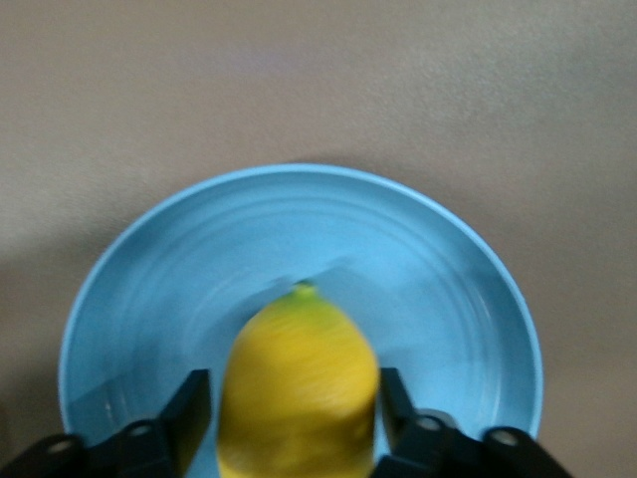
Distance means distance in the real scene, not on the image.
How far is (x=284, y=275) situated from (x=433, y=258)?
0.202 ft

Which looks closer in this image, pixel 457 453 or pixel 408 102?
pixel 457 453

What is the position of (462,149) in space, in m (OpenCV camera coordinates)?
(0.059, -0.038, 0.161)

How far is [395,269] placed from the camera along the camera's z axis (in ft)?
0.522

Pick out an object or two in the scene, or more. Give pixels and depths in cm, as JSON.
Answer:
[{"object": "lemon", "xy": [298, 383], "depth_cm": 12.6}, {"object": "medium blue plate", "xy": [190, 269], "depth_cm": 15.6}]

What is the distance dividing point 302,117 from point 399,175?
4.8 centimetres

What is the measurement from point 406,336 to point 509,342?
4.1 cm

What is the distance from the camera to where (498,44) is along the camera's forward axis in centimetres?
15.3

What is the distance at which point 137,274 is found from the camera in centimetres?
14.9

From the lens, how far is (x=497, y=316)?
15.5 cm

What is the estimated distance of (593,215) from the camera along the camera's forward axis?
166 mm

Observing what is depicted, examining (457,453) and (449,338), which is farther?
(449,338)

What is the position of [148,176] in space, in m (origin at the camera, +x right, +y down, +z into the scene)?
(-0.073, -0.027, 0.163)

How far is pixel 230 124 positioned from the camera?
0.523 ft

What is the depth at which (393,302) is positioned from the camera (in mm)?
163

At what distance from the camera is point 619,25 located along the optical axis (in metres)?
0.151

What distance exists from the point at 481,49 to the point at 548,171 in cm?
5.8

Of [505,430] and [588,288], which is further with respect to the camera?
[588,288]
